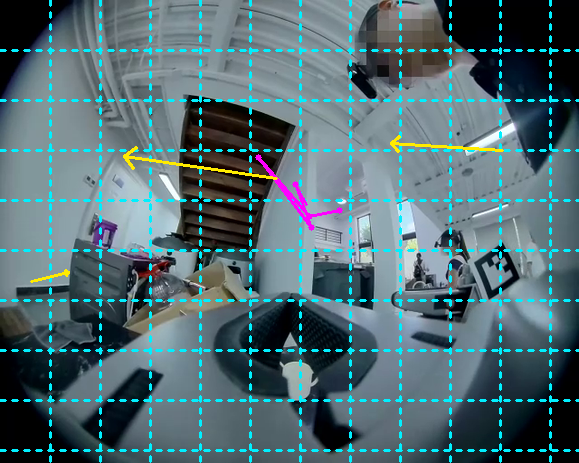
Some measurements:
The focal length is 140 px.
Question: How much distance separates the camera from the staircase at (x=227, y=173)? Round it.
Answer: I'd say 1.7 m.

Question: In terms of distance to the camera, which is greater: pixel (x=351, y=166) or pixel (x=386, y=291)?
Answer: Pixel (x=351, y=166) is the more distant one.

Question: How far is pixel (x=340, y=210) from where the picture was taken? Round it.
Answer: Around 6.3 m.

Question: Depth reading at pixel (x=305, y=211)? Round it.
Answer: Maybe 1.0 m.

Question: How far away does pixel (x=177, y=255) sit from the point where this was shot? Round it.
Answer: It's about 1.1 m away.

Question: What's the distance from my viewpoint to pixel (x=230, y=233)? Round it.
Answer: Estimated at 2.4 m.

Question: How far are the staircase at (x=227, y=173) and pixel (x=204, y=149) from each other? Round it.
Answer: About 0.4 m.

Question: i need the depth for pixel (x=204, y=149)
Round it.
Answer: The depth is 1.4 m.

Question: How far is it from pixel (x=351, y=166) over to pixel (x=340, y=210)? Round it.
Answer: It comes to 2.8 m.

